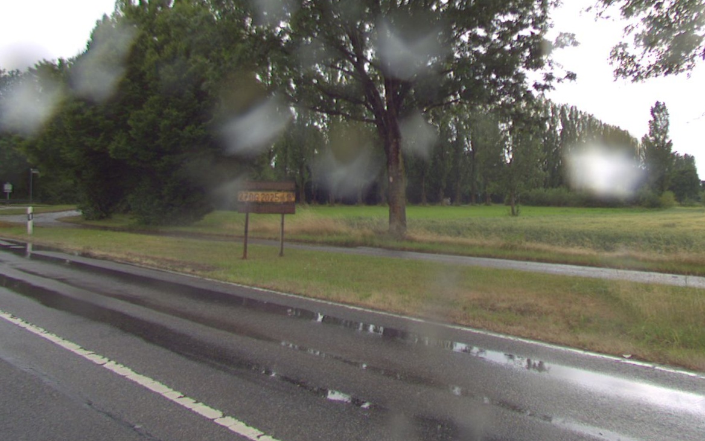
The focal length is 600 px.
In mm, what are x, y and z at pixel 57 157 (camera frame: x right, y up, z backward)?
(-14474, 3035, -30593)

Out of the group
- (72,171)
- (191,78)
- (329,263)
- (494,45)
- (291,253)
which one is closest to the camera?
(329,263)

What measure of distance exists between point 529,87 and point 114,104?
16890mm

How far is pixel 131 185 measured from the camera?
1155 inches

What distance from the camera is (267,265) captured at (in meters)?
13.2

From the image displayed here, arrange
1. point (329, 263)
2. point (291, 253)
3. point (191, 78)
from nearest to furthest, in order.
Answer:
point (329, 263) → point (291, 253) → point (191, 78)

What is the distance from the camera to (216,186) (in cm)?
2766

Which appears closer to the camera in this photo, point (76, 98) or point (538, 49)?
point (538, 49)

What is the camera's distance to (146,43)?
87.2ft

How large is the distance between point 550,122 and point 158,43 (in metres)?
16.8

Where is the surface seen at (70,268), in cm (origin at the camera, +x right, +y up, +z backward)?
(-546, -89, -1225)

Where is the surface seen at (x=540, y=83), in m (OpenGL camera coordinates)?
(5.95, 4.21, -18.41)

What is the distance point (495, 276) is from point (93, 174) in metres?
23.5

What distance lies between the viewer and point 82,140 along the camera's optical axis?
26.0 m

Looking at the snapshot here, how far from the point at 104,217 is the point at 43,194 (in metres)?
48.8

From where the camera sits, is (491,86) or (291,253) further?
(491,86)

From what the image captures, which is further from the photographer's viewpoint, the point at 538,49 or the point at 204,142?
the point at 204,142

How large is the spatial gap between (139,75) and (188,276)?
1770 centimetres

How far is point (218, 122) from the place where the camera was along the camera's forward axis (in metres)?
25.9

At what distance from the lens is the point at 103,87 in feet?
82.5

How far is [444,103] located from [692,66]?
31.9 feet

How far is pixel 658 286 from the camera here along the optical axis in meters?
9.86

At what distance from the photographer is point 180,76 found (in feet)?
89.5
